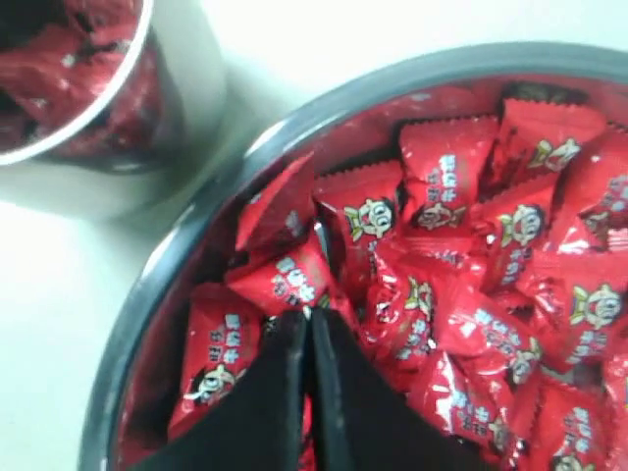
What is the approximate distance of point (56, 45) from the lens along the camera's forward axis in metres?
0.122

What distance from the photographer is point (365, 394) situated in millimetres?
79

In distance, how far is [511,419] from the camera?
0.135 meters

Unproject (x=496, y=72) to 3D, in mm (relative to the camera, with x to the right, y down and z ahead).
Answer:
(48, -37, 127)

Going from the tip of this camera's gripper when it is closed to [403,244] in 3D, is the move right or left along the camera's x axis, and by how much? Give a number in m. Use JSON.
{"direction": "right", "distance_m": 0.028}

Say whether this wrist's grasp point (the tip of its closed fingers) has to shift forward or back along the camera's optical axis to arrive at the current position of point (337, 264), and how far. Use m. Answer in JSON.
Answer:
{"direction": "forward", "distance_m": 0.023}

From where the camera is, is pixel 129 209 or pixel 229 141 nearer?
pixel 129 209

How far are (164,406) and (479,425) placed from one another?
0.287 feet

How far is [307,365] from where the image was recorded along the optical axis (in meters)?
0.099

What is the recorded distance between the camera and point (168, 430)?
0.441 feet

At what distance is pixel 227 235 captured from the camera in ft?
0.426

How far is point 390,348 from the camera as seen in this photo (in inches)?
5.54

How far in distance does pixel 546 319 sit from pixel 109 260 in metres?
0.137

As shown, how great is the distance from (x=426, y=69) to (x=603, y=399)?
0.112 meters

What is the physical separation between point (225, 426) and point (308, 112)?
0.082 m

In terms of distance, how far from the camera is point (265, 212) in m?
0.131

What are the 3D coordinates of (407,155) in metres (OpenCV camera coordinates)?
(0.028, -0.017, 0.142)

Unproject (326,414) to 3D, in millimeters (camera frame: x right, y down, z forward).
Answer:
(2, 30, 73)

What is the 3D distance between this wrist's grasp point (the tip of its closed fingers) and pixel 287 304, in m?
0.018

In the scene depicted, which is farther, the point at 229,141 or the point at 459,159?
the point at 229,141

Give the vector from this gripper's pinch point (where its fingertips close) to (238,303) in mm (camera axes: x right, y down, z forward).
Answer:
(-21, -6, 20)

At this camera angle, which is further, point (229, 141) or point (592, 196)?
point (229, 141)

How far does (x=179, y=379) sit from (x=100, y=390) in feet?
0.073

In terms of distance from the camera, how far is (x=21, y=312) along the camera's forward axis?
160mm

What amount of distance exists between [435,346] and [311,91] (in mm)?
91
